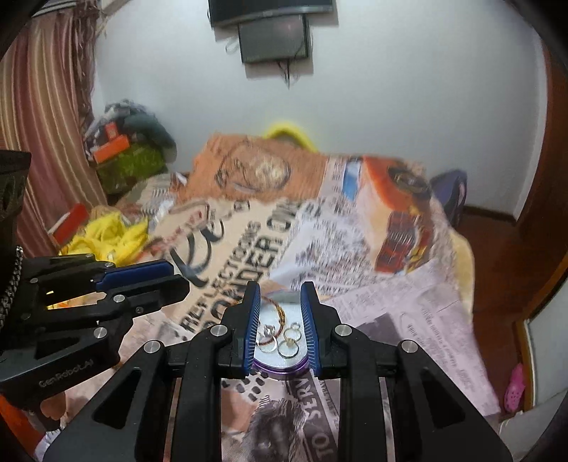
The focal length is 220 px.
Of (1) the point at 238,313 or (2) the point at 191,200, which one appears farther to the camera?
(2) the point at 191,200

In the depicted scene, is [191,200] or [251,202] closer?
[251,202]

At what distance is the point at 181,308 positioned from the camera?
0.875 feet

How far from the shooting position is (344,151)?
1290mm

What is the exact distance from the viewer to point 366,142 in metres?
1.210

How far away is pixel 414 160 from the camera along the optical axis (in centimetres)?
117.5

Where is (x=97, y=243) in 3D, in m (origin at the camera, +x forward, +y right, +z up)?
(0.483, -0.523, -0.026)

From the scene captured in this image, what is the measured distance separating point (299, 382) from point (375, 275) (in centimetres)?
19.1

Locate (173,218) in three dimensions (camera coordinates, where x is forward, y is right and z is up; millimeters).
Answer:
(556, -285, 46)

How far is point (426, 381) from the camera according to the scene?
0.153ft

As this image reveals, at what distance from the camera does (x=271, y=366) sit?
7.29 inches

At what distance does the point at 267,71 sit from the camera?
1058 mm

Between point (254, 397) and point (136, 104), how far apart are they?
74.89 inches

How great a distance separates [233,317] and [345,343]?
0.046 metres

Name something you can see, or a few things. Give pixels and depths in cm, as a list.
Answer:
- tin (282, 368): 18.2 cm
- printed bedspread (394, 320): 22.3 cm

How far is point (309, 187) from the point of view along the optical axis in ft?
1.832

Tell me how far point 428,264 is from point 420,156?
1.221 m
